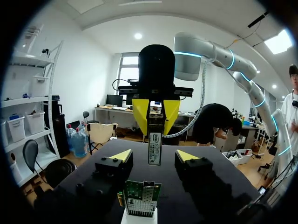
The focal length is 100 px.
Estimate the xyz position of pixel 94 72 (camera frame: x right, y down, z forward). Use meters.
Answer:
(-1.637, -1.145, 2.170)

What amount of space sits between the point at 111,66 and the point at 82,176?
3.552m

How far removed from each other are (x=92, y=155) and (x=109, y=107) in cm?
227.9

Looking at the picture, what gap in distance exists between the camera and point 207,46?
0.771ft

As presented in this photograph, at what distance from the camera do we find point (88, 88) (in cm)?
206.4

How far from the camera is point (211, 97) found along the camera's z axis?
2.618 m

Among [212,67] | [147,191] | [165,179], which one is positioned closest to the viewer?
[147,191]

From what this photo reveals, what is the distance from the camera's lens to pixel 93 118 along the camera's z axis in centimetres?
246.3

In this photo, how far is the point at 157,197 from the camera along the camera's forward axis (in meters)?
0.113

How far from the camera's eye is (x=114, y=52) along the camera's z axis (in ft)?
8.928

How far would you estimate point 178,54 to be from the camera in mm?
265

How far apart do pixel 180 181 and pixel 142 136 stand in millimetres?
2556

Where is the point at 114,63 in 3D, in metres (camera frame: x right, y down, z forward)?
(-1.362, -1.765, 2.921)

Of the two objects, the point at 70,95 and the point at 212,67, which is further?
the point at 212,67

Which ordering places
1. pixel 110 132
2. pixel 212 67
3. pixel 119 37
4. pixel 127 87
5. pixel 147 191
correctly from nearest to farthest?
pixel 147 191 < pixel 127 87 < pixel 110 132 < pixel 119 37 < pixel 212 67

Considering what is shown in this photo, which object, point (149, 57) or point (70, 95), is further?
point (70, 95)

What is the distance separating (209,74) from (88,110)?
3.736 m

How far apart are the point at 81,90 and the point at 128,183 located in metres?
2.523

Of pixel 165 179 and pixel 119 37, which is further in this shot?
pixel 119 37

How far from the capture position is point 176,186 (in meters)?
0.252

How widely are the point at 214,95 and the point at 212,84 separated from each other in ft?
1.129

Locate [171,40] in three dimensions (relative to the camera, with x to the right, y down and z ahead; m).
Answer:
(0.451, -1.835, 1.928)

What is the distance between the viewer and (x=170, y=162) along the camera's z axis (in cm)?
39.9
